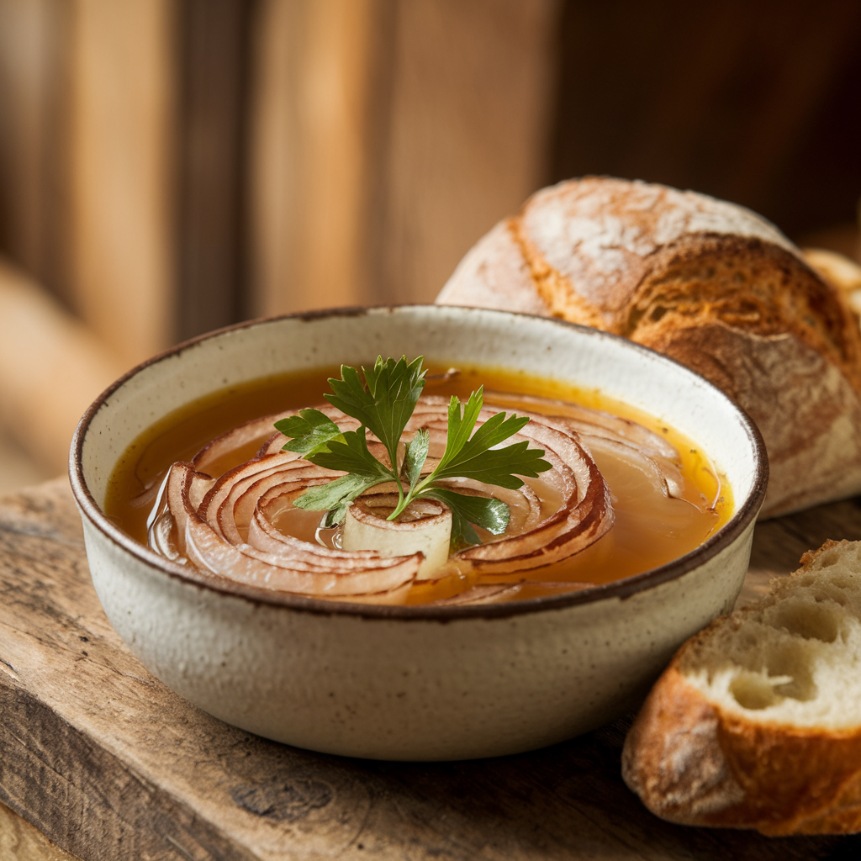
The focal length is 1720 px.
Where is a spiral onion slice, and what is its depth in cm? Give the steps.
Pixel: (370, 575)
Opposite edges: (153, 520), (611, 506)
Size in the image = sqrt((611 - 153)^2 + (520 - 506)^2) = 458 px
Actual size: about 10.5 cm
Distance = focal length * actual size / size in the image = 1720 * 10.5 / 458 = 39.4 cm
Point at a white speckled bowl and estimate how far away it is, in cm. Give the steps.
Pixel: (410, 647)
Opposite edges: (91, 564), (747, 559)
Size in the image = sqrt((747 - 91)^2 + (564 - 559)^2) = 656 px
Actual size: about 13.9 cm
Distance = focal length * actual size / size in the image = 1720 * 13.9 / 656 = 36.4 cm
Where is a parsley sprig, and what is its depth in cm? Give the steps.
Pixel: (388, 426)
Opposite edges: (280, 421), (548, 467)
Size in the image = sqrt((548 - 280)^2 + (467 - 421)^2) = 272 px
Actual size: about 6.3 cm
Distance = focal length * actual size / size in the image = 1720 * 6.3 / 272 = 39.8 cm
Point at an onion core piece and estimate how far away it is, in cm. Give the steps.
Pixel: (400, 532)
Opposite edges: (346, 518), (451, 541)
Size in the image = sqrt((451 - 346)^2 + (541 - 518)^2) = 107 px
Actual size: about 2.4 cm
Distance = focal length * actual size / size in the image = 1720 * 2.4 / 107 = 38.6 cm
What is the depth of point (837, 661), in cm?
38.1
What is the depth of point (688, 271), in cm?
51.4
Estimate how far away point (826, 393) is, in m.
0.515
